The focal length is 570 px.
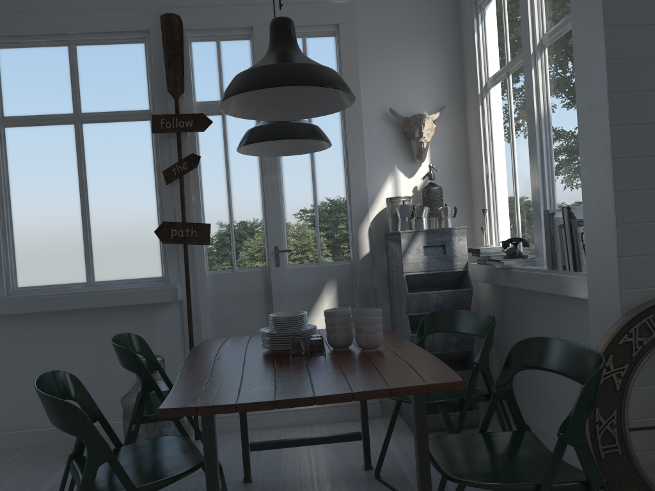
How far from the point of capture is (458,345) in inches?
166

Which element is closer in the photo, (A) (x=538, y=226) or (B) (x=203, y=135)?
(A) (x=538, y=226)

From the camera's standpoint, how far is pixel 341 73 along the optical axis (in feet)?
15.7

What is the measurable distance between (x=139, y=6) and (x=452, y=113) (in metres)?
2.74

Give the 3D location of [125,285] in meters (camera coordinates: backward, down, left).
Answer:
(-4.67, 0.24, 1.66)

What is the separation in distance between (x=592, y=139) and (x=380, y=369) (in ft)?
4.89

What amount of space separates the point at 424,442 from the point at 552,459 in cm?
44

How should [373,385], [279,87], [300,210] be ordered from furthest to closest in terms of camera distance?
[300,210]
[279,87]
[373,385]

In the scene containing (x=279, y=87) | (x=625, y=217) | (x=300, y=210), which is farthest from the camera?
(x=300, y=210)

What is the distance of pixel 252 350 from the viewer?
3033 mm

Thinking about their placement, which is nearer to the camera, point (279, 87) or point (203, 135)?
point (279, 87)

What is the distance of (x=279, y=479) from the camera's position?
11.8 ft

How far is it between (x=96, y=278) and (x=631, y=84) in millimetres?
4028

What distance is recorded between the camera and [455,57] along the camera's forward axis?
4873 millimetres

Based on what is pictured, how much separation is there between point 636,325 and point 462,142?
8.95 ft

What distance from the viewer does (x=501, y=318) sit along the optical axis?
14.5ft

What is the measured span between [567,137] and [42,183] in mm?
3971

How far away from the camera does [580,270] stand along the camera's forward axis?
2.97 meters

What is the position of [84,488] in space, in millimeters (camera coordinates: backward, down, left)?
(-2069, 848, 888)

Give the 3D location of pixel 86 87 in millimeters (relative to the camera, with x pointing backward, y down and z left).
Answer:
(-4666, -1382, 1981)

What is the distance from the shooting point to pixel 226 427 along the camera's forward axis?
4574 mm

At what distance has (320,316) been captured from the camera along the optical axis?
15.9ft

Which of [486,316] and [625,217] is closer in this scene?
[625,217]
